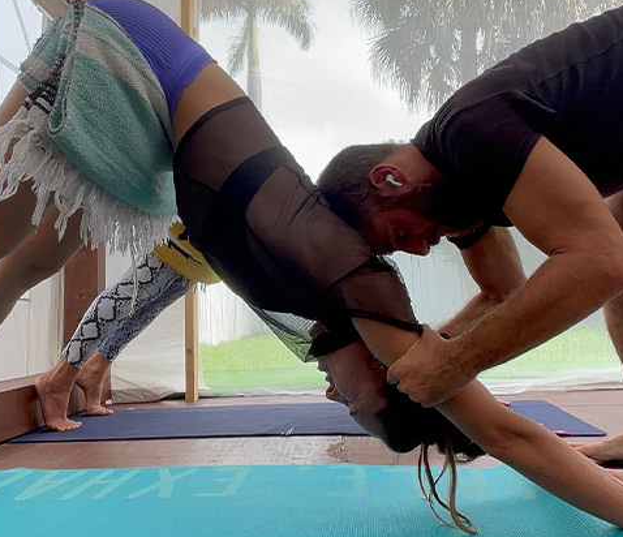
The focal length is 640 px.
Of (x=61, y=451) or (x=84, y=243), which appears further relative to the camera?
(x=61, y=451)

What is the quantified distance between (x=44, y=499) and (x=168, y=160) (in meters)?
0.71

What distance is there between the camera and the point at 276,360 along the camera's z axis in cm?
330

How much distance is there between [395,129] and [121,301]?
1.65m

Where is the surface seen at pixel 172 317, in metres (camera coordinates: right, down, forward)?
(-0.69, 0.24, 3.18)

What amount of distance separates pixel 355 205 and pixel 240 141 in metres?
0.22

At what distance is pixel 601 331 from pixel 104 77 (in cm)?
281

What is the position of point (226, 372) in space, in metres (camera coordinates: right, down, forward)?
(-0.44, 0.53, 3.28)

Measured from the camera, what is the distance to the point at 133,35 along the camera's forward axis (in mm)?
1051

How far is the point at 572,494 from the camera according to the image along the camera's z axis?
2.93ft

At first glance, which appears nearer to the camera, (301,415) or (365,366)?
(365,366)

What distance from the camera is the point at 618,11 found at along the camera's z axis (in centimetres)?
107

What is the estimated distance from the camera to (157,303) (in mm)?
2436

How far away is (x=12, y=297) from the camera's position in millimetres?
1418

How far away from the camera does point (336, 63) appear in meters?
3.24

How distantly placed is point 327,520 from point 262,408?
1.50 m

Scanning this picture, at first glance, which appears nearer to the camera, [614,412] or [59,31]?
[59,31]

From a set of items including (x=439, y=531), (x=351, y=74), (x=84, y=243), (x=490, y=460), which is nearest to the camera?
(x=439, y=531)

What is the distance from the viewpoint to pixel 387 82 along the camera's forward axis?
3.19 m

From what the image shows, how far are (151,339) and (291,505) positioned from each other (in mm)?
2128

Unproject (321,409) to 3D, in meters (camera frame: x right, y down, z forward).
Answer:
(0.04, 0.55, 2.48)

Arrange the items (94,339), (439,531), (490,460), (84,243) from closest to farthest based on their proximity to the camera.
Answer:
(439,531) → (84,243) → (490,460) → (94,339)

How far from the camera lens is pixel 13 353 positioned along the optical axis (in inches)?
105
